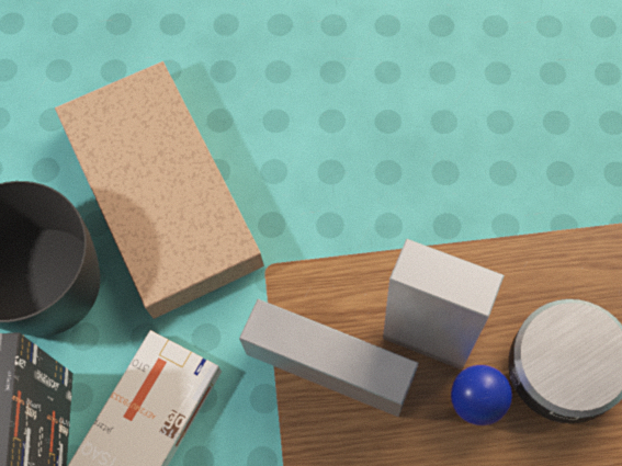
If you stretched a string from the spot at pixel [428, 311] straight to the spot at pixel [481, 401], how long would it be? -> 3.5 in
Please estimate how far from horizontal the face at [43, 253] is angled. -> 0°
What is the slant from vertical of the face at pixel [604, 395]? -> 90°
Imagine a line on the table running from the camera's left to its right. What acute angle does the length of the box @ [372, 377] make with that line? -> 23°
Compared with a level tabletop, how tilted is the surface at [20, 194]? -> 85°
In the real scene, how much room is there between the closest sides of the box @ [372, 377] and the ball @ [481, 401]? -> 1.1 in
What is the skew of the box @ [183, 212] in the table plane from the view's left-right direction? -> 64°
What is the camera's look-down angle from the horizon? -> 68°
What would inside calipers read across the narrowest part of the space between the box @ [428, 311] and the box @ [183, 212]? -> 4.1 in
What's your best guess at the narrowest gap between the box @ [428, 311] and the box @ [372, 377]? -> 0.7 in
